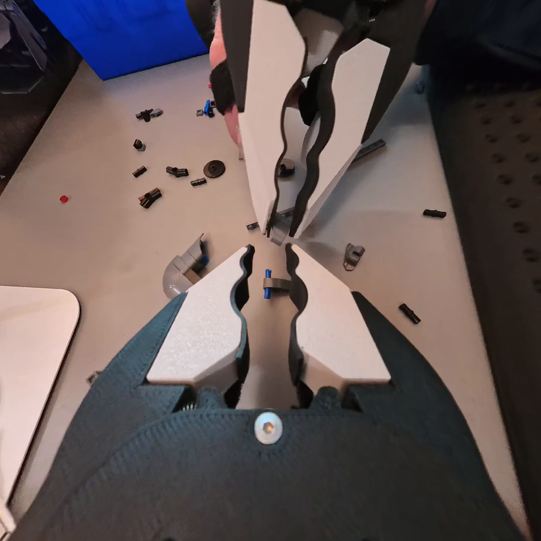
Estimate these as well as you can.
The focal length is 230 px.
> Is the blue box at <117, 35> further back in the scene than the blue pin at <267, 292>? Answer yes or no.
Yes
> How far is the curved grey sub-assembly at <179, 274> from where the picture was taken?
7.6in
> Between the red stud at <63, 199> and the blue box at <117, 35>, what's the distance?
9.2in
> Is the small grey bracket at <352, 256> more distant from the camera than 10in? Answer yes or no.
No
